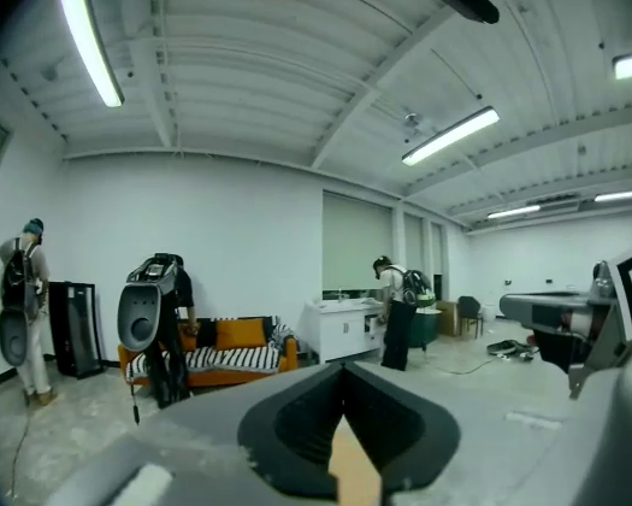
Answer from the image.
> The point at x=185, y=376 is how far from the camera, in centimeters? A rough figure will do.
It's 120 cm away.
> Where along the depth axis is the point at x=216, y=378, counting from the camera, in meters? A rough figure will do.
I'd say 1.31 m.
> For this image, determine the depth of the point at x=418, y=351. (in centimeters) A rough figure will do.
About 220 cm.
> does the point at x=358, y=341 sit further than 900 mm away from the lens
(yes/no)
Yes.
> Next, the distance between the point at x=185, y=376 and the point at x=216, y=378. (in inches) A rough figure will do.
Straight line: 10 in.
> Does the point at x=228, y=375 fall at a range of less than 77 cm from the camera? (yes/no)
No.
